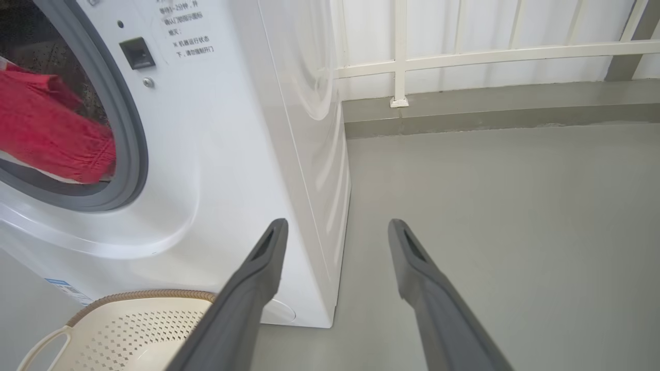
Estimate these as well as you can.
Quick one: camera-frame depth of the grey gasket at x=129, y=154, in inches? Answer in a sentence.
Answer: From the lens, the grey gasket at x=129, y=154 is about 10.4 inches away.
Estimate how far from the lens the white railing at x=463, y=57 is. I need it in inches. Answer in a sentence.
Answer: The distance between the camera and the white railing at x=463, y=57 comes out to 37.9 inches.
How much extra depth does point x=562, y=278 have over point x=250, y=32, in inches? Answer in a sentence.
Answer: From the viewpoint, point x=562, y=278 is farther than point x=250, y=32 by approximately 11.5 inches.
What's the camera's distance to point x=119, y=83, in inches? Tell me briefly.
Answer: The image puts point x=119, y=83 at a depth of 8.6 inches.
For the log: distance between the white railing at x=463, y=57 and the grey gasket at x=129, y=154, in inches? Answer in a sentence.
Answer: The 3D distance between the white railing at x=463, y=57 and the grey gasket at x=129, y=154 comes to 45.2 inches.
